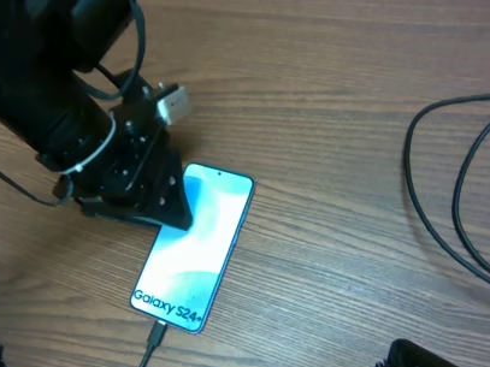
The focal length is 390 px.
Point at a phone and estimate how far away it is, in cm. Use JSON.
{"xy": [181, 277], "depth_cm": 36.7}
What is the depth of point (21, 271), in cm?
41.4
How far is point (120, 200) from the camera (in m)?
0.291
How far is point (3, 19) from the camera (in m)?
0.197
